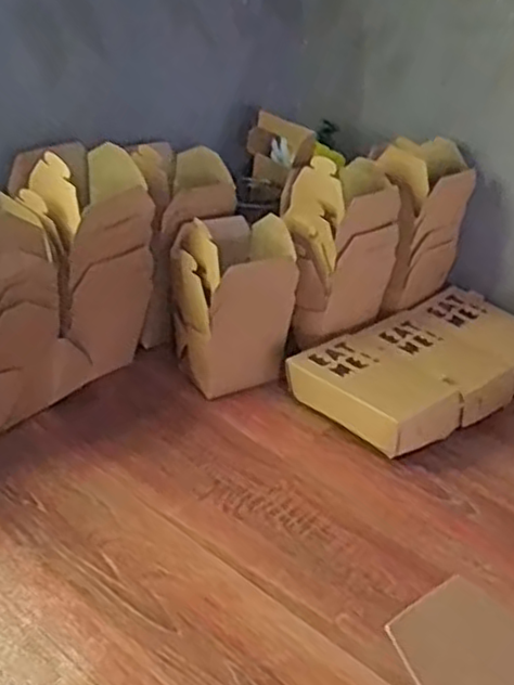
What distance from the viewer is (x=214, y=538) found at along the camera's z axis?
0.582 metres

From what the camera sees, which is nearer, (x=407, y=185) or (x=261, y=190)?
(x=407, y=185)

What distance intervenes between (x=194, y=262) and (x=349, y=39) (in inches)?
15.51

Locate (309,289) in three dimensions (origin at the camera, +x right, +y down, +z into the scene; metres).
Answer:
(0.053, -0.053, 0.749)

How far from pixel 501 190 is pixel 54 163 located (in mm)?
482

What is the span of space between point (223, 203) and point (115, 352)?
0.189 meters

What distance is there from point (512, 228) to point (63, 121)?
528 millimetres

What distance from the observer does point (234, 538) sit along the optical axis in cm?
58.5

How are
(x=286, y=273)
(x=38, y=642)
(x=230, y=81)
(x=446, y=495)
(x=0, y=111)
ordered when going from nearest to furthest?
(x=38, y=642), (x=446, y=495), (x=286, y=273), (x=0, y=111), (x=230, y=81)

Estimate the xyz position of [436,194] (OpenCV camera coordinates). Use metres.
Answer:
(0.190, -0.156, 0.780)

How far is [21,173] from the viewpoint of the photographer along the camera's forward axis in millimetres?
674

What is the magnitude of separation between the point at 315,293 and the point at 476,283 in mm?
240

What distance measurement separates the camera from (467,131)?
2.737 feet

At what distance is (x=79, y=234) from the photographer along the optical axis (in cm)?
62.7

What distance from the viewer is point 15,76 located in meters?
0.784

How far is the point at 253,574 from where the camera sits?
55.6 centimetres

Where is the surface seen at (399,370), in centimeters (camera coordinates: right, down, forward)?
(14.0, 2.7, 72.5)

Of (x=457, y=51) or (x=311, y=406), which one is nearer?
(x=311, y=406)

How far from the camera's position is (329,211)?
28.34 inches

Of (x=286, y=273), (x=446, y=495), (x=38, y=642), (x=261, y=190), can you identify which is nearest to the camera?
(x=38, y=642)

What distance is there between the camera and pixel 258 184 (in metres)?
0.888

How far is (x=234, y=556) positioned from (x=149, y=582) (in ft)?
0.223
